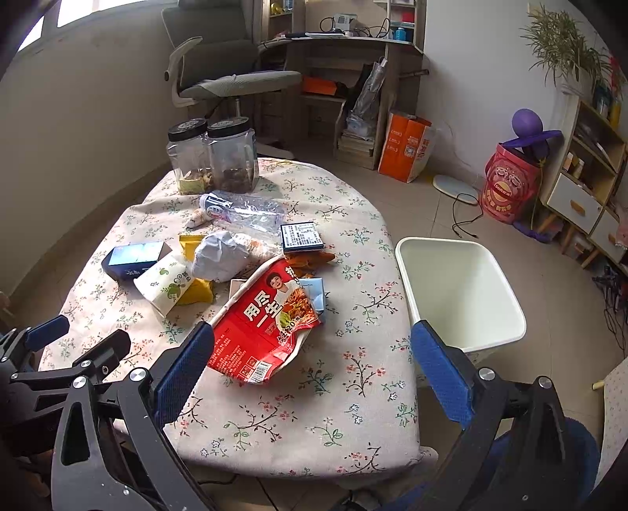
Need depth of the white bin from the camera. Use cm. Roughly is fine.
about 48 centimeters
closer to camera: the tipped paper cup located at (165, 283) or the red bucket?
the tipped paper cup
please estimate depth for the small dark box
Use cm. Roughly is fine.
about 37 centimeters
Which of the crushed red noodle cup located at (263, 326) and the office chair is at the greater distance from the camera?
the office chair
